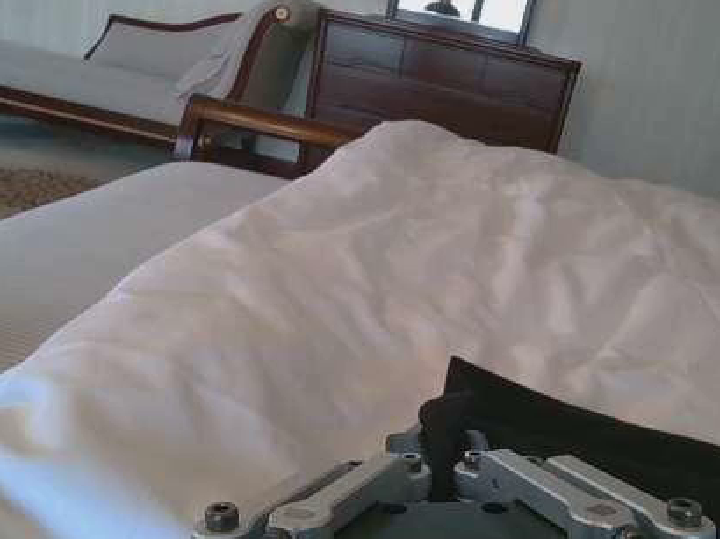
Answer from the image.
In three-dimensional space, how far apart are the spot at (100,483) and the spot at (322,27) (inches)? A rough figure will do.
Around 121 in, point to point.
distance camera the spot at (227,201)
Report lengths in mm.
I'd estimate 1376 mm.
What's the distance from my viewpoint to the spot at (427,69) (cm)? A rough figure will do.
Its depth is about 306 cm.
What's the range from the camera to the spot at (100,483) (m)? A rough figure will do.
I'd say 0.25 m.
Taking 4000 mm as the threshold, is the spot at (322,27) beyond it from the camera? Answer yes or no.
no
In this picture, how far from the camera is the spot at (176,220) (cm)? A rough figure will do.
That's 120 cm.
